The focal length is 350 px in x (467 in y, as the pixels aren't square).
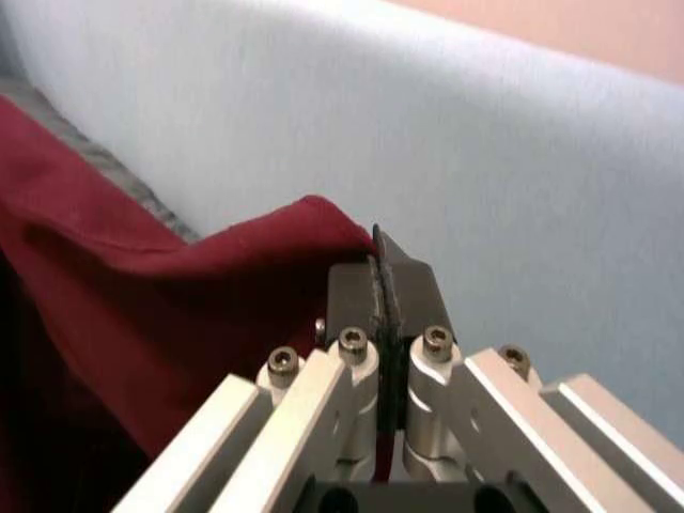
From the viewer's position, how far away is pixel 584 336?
364 mm

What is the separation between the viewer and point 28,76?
1.046 m

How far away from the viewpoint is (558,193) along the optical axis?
354 millimetres

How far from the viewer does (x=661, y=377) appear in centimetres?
33.2

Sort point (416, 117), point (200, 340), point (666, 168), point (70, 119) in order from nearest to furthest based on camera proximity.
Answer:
point (200, 340)
point (666, 168)
point (416, 117)
point (70, 119)

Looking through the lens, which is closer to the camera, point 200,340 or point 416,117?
point 200,340

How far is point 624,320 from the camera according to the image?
0.340 m

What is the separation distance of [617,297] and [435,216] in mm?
194

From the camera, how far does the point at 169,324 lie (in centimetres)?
15.0

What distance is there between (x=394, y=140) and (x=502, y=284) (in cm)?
18.6

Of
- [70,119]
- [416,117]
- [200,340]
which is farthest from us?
[70,119]

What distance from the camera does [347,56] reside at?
0.455 metres

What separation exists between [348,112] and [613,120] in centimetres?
29.1

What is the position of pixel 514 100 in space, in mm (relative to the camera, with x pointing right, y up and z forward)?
(185, 125, 366)

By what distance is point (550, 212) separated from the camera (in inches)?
14.21

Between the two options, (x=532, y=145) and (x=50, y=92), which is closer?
(x=532, y=145)

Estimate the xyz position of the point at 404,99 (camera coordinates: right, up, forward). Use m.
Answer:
(0.081, 0.147, 0.429)

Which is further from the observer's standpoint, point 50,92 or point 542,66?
point 50,92

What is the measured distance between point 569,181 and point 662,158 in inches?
2.75

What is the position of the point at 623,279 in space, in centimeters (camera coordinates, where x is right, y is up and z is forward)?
(27.6, -1.5, 33.5)

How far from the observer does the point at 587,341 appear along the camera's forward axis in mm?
363

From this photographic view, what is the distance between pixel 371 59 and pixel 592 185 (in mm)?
268

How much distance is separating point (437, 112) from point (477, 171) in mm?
70
